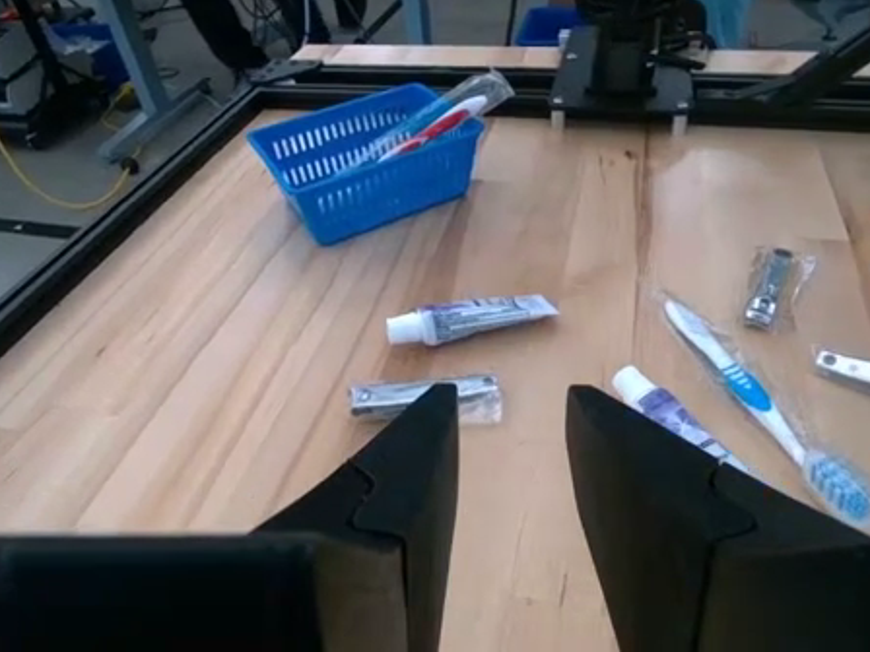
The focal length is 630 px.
### Along the line the hand is pointing, how far ahead of the fingertips does the toothbrush @ column 744, row 391 lie (cm)?
19.8 centimetres

### Looking at the image, is the toothbrush @ column 744, row 391 situated on the gripper's left or right?
right

### If I wanted my jaws lined up with the tube @ column 472, row 317, how far would I slide sideways (cm)?
0.2 centimetres to the left

### Question for the scene: gripper goes 10 centimetres ahead in its facing direction — is the tube @ column 472, row 317 still beyond it? (Y/N)
Y

